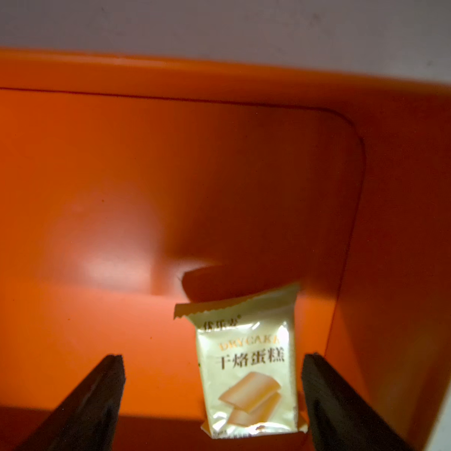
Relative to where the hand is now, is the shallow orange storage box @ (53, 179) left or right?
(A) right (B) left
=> B
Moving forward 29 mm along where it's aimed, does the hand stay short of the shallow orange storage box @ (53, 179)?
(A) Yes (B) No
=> A
